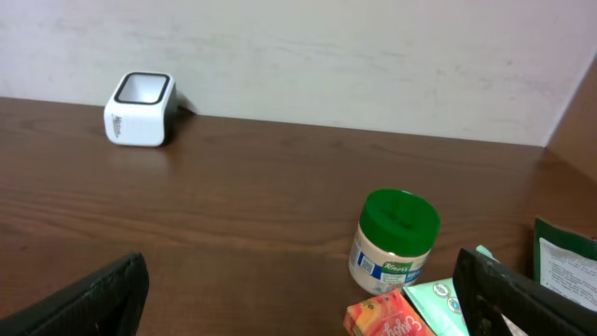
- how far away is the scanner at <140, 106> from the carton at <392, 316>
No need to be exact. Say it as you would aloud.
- Forty-four centimetres
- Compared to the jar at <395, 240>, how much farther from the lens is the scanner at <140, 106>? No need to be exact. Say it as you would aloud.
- Twenty-two centimetres
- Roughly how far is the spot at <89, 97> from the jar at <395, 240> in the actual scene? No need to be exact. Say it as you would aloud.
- Sixty-four centimetres
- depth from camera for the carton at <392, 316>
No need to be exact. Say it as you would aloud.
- Twenty-four centimetres
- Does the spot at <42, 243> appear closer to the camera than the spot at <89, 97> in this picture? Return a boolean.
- True
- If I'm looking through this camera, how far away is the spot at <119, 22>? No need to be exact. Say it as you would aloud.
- Fifty-three centimetres
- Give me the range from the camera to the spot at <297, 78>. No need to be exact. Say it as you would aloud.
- Fifty-eight centimetres
